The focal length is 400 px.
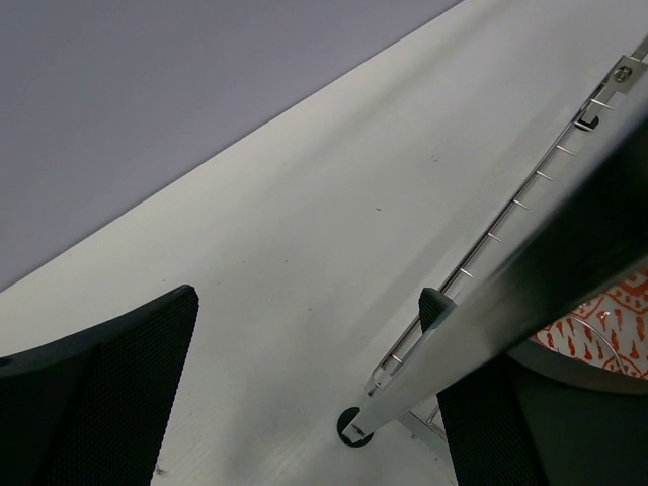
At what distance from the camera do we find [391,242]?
32.4cm

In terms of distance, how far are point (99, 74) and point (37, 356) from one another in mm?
230

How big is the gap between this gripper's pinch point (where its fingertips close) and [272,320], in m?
0.15

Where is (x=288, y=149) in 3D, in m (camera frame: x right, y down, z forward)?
(-0.032, -0.090, 0.372)

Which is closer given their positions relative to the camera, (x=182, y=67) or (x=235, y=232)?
(x=182, y=67)

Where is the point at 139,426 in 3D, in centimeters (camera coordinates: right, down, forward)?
(-4.8, 4.7, 10.3)

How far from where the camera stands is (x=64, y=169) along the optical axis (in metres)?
0.27

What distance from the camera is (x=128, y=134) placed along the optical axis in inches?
11.38

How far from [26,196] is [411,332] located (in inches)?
10.99

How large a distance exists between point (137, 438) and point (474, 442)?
86 mm

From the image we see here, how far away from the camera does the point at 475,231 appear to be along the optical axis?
0.33 m

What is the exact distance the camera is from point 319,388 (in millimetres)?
265

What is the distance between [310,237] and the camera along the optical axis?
32.4 centimetres

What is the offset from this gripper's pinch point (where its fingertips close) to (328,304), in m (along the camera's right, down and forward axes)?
(0.010, 0.026, 0.146)

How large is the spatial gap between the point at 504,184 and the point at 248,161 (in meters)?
0.23

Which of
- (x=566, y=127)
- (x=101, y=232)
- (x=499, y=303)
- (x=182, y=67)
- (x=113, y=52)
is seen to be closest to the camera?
(x=499, y=303)

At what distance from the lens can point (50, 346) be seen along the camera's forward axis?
0.286ft

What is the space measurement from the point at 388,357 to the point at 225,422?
0.377ft

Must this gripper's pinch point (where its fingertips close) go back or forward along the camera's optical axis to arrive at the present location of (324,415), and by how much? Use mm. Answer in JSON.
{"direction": "forward", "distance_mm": 107}

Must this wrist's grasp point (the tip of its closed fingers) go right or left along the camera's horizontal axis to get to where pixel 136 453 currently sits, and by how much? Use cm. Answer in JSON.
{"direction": "left", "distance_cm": 4.2}

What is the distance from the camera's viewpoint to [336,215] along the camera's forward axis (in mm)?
336

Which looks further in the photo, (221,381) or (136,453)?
(221,381)

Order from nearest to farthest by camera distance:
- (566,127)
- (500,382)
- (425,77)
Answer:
(500,382) → (566,127) → (425,77)

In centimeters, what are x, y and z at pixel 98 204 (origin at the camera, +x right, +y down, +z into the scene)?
(-17.5, -3.3, 30.7)

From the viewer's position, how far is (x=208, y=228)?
12.83 inches

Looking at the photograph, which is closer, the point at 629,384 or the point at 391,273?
the point at 629,384

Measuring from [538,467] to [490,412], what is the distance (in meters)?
0.02
